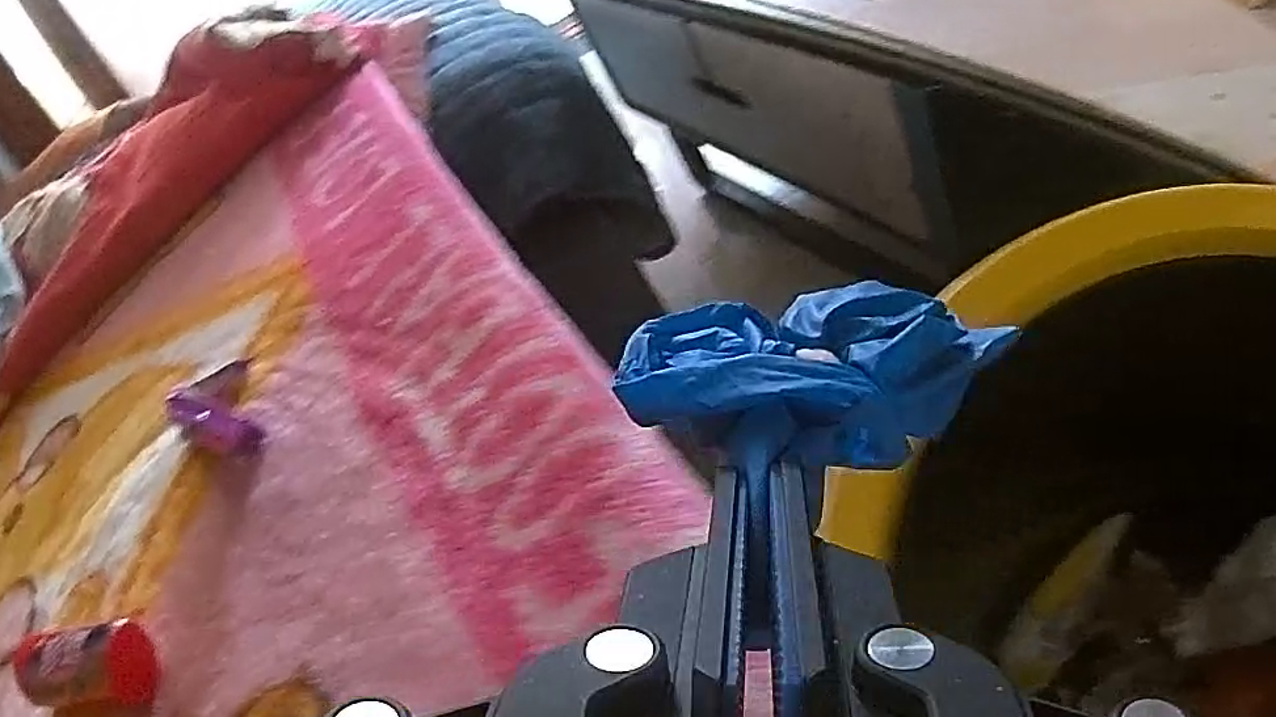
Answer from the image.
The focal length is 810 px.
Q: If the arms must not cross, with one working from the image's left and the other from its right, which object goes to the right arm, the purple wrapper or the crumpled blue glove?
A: The crumpled blue glove.
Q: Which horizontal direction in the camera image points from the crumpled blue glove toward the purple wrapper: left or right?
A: Left.
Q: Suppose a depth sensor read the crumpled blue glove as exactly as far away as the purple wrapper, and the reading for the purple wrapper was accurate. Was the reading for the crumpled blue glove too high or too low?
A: Too high.
